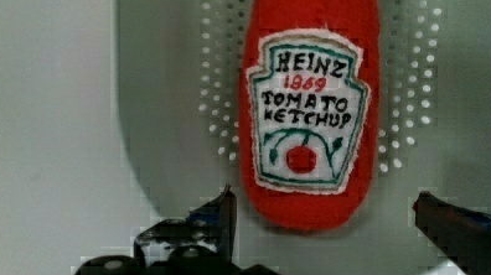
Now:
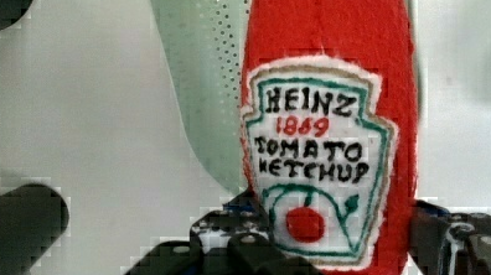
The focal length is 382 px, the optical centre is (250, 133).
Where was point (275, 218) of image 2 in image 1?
moved
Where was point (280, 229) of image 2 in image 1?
moved
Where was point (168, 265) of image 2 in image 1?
on the gripper
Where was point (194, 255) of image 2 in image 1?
on the gripper
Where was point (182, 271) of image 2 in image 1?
on the gripper
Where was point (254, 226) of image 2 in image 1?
on the gripper
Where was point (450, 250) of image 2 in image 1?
on the gripper
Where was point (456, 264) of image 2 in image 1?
on the gripper
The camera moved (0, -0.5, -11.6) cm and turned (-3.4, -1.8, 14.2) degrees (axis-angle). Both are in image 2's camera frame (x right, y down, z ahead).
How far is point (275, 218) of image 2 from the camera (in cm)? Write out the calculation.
Match in image 1: it moved, so can't triangulate
Depth by eye: about 13.6 cm
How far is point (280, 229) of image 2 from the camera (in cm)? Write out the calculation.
Match in image 1: it moved, so can't triangulate
Depth by eye: about 13.7 cm
